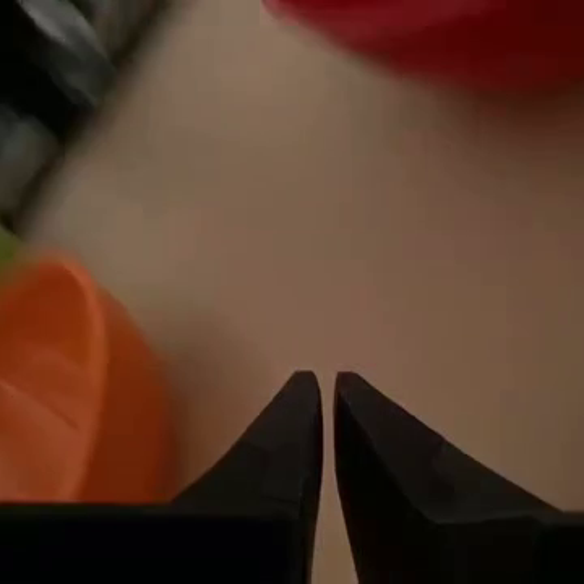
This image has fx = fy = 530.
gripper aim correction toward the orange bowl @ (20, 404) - Left: 21.0 cm / down: 16.8 cm
